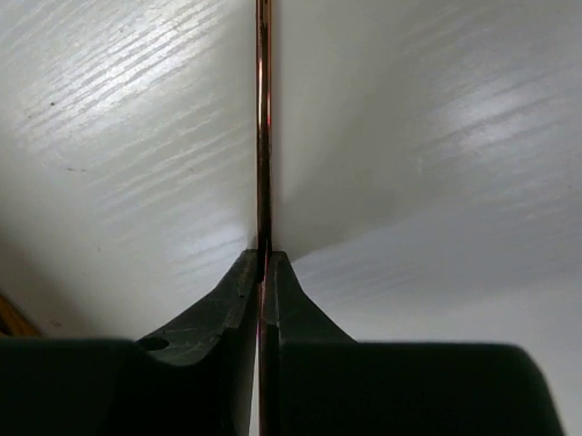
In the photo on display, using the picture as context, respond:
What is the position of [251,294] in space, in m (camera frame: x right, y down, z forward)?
(-0.009, 0.018, 0.106)

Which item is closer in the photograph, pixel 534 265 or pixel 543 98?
pixel 543 98

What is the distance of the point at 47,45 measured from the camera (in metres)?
0.118

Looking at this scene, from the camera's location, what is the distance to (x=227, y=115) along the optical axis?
0.126 meters

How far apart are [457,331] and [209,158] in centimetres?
10.8

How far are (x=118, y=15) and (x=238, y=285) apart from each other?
7.6cm

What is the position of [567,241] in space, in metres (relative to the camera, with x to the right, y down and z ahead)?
(0.087, 0.007, 0.143)

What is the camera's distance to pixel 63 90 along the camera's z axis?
0.409 ft

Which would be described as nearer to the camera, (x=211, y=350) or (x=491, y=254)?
(x=211, y=350)

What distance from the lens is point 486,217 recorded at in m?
0.140

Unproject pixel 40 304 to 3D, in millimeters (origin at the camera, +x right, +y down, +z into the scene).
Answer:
(-95, 33, 169)

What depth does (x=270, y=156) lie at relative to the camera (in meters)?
0.132

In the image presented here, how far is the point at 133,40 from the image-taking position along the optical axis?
11.7cm

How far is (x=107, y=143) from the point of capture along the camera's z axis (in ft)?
0.436

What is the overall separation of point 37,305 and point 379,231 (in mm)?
130

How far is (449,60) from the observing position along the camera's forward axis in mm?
116

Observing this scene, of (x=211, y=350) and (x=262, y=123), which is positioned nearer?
(x=211, y=350)

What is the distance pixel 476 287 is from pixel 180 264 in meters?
0.101

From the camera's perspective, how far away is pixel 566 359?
17.0 centimetres

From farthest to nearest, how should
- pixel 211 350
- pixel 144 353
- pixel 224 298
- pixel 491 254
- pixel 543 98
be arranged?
pixel 491 254, pixel 543 98, pixel 224 298, pixel 211 350, pixel 144 353

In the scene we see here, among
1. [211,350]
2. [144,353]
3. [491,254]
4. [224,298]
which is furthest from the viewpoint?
[491,254]

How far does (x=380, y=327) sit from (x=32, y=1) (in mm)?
148

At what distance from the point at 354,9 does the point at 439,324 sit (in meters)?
0.111
